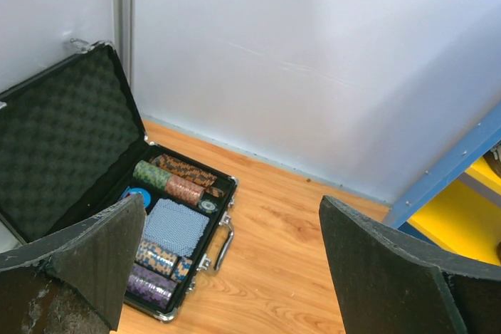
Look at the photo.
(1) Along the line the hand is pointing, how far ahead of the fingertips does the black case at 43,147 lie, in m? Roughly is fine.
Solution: Around 0.22 m.
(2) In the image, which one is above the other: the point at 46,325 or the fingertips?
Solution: The fingertips.
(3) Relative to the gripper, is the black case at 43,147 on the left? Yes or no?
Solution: Yes.
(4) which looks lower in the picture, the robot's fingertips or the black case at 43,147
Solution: The robot's fingertips.
